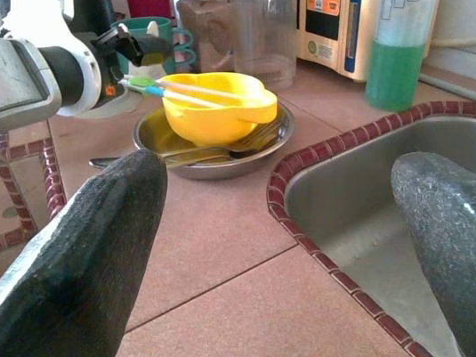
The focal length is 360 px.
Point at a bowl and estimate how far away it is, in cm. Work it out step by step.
Location: (205, 125)
Opposite edges: (164, 111), (276, 106)
Size in the image = √((276 - 164)² + (111 - 106)²) = 112 px
True size ≈ 10.9 cm
Distance from the camera = focal length × true size / size in the image = 360 × 10.9 / 112 = 35.0 cm
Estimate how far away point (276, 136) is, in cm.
35.1
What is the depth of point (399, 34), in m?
0.39
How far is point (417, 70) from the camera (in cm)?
41.5
